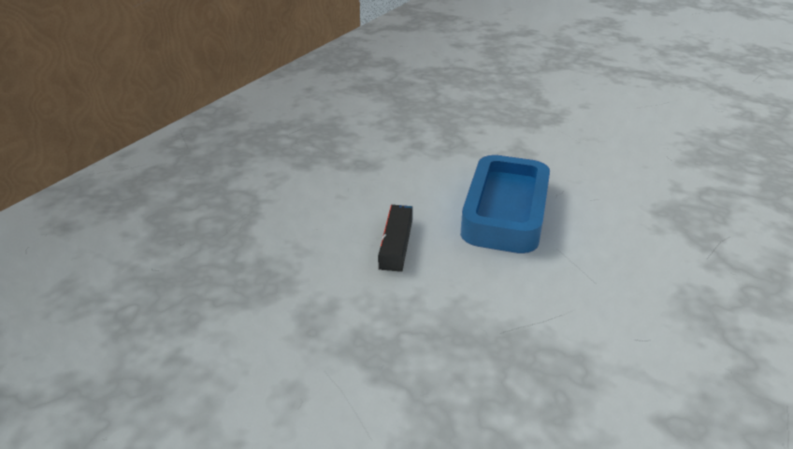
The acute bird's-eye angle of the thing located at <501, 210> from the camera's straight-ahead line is 15°.
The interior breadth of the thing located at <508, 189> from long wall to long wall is 3.2 cm.
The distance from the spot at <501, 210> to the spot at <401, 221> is 6.6 cm.
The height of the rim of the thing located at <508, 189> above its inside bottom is 0.9 cm.
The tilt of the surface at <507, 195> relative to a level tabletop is 0°.
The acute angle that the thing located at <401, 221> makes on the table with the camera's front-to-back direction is 7°.
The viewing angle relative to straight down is 55°.
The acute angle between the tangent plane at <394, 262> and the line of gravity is 0°.
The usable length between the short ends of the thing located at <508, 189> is 7.0 cm.
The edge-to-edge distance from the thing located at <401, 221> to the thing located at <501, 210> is 3.1 cm.
